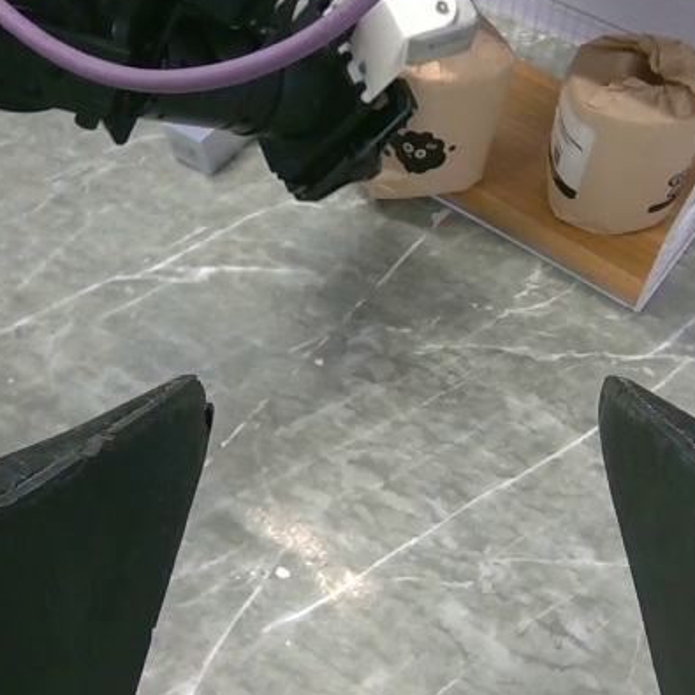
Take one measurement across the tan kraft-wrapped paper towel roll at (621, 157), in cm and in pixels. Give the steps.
Real size ≈ 14.4 cm
Endpoints: (597, 231), (662, 37)
Size in pixels = √((662 − 597)² + (231 − 37)²) = 205 px
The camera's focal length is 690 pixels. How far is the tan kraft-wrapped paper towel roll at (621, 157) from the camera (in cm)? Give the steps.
Distance from the camera = focal length × real size ÷ size in pixels = 690 × 14.4 ÷ 205 = 48.5 cm
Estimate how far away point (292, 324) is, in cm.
49.9
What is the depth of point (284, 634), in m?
0.381
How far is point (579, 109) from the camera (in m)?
0.469
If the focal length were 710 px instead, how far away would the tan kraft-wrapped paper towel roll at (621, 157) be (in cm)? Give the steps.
Distance from the camera = focal length × real size ÷ size in pixels = 710 × 14.4 ÷ 205 = 49.9 cm
